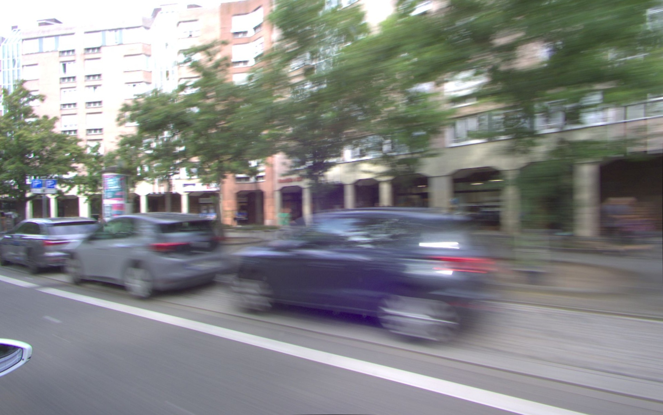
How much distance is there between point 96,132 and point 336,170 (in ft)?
91.2

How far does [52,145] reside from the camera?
2070 centimetres

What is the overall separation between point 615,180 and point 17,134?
31.7 meters

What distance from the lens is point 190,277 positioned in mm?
6306

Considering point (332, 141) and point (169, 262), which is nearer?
point (169, 262)

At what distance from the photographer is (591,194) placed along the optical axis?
15055 millimetres

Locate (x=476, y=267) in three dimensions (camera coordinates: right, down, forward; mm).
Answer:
(1603, 574, 3774)

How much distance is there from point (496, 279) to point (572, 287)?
4.12 ft

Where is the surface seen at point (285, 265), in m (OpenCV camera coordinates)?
(-0.66, 0.70, 4.78)

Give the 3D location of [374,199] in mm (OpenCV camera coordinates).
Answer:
(3379, -1126, 26706)

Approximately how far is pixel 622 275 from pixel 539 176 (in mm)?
2535

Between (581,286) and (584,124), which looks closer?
(581,286)

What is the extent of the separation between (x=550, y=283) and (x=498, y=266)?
2.04m

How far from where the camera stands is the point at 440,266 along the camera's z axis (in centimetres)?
374

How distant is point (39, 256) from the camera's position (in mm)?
8721

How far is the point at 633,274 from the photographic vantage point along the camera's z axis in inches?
263

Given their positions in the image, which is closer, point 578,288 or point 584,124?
point 578,288

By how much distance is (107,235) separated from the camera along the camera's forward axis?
6940 mm

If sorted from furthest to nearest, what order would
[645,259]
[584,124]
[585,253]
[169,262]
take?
1. [584,124]
2. [585,253]
3. [645,259]
4. [169,262]

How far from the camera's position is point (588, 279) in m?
6.75

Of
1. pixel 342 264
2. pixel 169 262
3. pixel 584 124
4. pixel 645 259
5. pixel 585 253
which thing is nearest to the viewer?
pixel 342 264

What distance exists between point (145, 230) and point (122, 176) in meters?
17.7

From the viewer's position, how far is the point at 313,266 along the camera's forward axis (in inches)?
176
